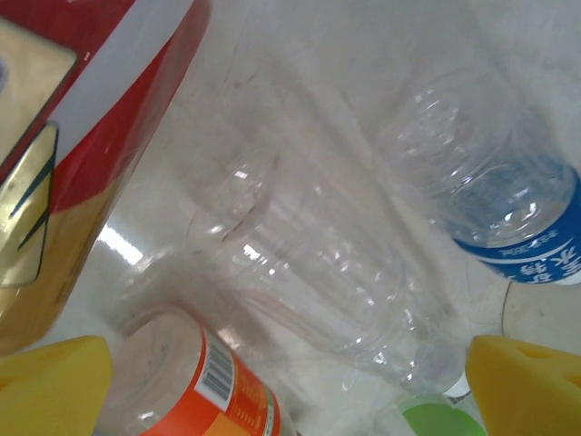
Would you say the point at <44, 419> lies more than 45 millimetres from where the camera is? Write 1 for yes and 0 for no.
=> 1
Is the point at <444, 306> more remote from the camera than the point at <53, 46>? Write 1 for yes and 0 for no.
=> 1
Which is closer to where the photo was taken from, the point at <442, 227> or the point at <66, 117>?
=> The point at <66, 117>
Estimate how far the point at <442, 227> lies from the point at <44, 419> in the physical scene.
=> 218 millimetres
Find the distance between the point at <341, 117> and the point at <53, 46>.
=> 128 millimetres
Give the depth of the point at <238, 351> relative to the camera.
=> 217 millimetres
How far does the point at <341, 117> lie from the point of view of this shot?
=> 179 millimetres
